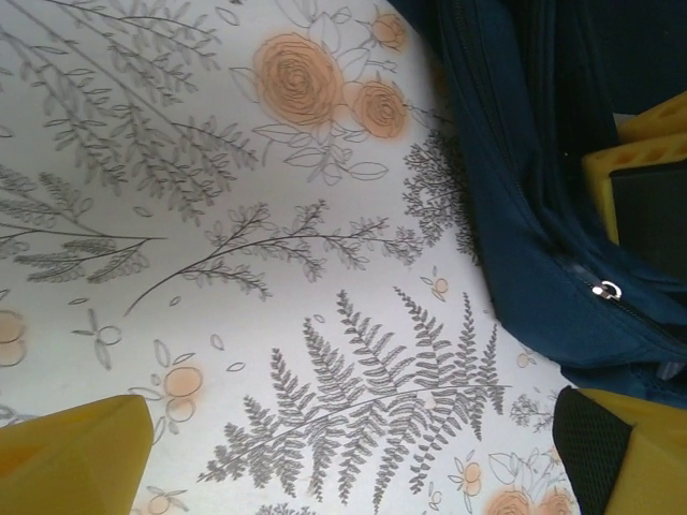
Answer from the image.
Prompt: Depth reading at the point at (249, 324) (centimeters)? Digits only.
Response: 16.4

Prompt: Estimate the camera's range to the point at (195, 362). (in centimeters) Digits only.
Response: 15.5

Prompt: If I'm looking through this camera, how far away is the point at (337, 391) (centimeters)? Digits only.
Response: 18.1

